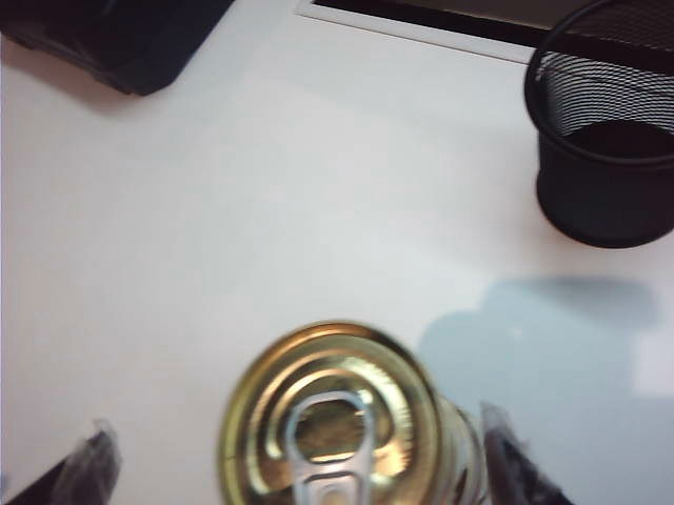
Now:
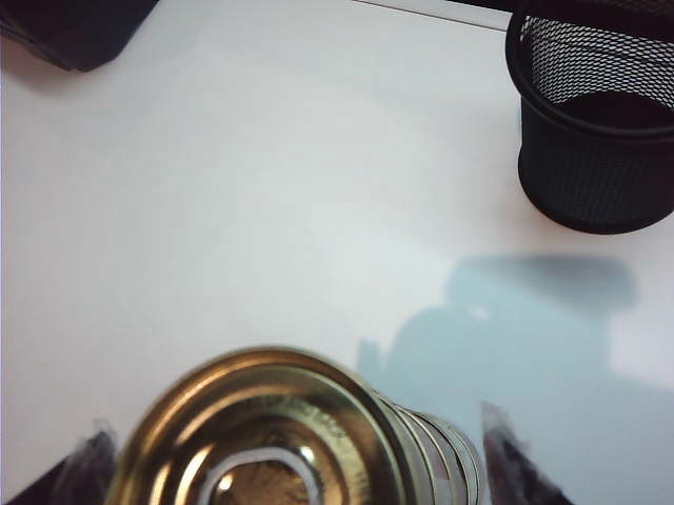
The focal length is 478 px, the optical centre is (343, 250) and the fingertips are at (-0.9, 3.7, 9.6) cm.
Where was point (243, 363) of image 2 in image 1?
[318, 333]
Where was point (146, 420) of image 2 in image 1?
[252, 366]
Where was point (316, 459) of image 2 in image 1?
[370, 399]
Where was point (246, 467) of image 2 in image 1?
[321, 404]
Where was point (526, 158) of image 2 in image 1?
[543, 183]
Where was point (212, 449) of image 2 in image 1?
[295, 392]
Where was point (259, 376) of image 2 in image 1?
[329, 342]
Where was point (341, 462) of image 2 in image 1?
[388, 401]
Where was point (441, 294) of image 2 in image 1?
[466, 303]
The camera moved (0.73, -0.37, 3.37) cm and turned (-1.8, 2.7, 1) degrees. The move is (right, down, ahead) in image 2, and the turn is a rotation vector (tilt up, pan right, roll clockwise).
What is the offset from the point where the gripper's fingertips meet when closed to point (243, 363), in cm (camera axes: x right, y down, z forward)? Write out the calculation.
In image 1: (318, 333)
Lens distortion: small
Corrected for the turn = (318, 333) rotated by (1.8, -2.7, -1) degrees = (297, 318)
Shift in x = 297 − 243 = 54 px
Pixels from centre = 297 − 343 = -46 px
Depth = (focal length × move right − pixels from centre × move ahead) / shift = (478 × 0.73 − (-46) × 3.37) / 54 = (348.94 − (-155.02)) / 54 = 503.96 / 54 = 9.3 cm
Right of the camera = (x − centre x) × depth / focal length = (243 − 343) × 9.3 / 478 = -1.9 cm
Down from the camera = (y − centre y) × depth / focal length = (363 − 250) × 9.3 / 478 = 2.2 cm
From the fingertips = (right, down, depth) − fingertips = (-1.9, 2.2, 9.3) − (-0.9, 3.7, 9.6) = (-1.0, -1.5, -0.3) cm
Between the fingers? maybe
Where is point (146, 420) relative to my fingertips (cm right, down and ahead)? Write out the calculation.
In image 1: (252, 366)
Lens distortion: small
Corrected for the turn = (252, 366) rotated by (1.8, -2.7, -1) degrees = (231, 353)
Shift in x = 231 − 146 = 85 px
Pixels from centre = 231 − 343 = -112 px
Depth = (focal length × move right − pixels from centre × move ahead) / shift = (478 × 0.73 − (-112) × 3.37) / 85 = (348.94 − (-377.44)) / 85 = 726.38 / 85 = 8.5 cm
Right of the camera = (x − centre x) × depth / focal length = (146 − 343) × 8.5 / 478 = -3.5 cm
Down from the camera = (y − centre y) × depth / focal length = (420 − 250) × 8.5 / 478 = 3.0 cm
From the fingertips = (right, down, depth) − fingertips = (-3.5, 3.0, 8.5) − (-0.9, 3.7, 9.6) = (-2.6, -0.7, -1.1) cm
Between the fingers? maybe
